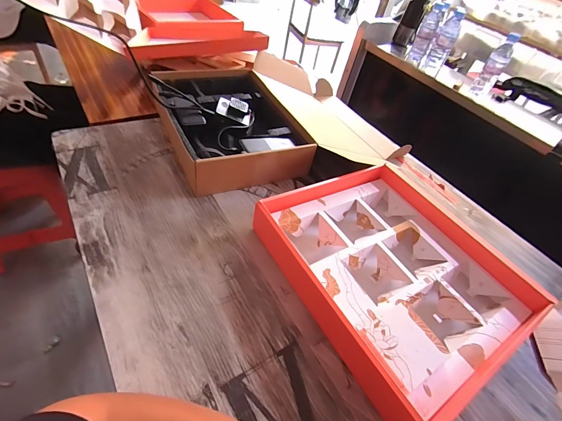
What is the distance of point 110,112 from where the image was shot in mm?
737

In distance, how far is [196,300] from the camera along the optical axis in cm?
43.6

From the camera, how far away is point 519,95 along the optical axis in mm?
1078

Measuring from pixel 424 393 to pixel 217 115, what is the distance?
0.617m

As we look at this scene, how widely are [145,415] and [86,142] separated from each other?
57.1 centimetres

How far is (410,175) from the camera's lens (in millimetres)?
787

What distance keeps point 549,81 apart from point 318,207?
1.466m

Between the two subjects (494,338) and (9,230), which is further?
(9,230)

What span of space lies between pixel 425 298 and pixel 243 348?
300 millimetres

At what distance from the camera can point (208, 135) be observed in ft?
2.205

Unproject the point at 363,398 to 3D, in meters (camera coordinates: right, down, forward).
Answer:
(0.106, 0.241, 0.387)

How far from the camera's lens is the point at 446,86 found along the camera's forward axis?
1.082m

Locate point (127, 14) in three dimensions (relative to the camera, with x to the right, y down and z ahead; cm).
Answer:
(-47.7, -60.6, 93.3)

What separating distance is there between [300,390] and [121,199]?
42.9cm

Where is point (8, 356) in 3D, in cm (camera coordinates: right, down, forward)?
(-88.8, 47.6, 98.0)

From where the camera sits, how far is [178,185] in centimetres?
58.8

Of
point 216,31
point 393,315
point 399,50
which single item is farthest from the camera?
point 399,50

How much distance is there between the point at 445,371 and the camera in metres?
0.381

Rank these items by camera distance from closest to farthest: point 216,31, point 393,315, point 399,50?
point 393,315 < point 216,31 < point 399,50

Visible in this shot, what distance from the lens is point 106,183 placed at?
566 mm

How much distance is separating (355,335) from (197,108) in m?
0.576

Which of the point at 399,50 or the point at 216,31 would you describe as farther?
the point at 399,50

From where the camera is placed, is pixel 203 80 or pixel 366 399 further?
pixel 203 80
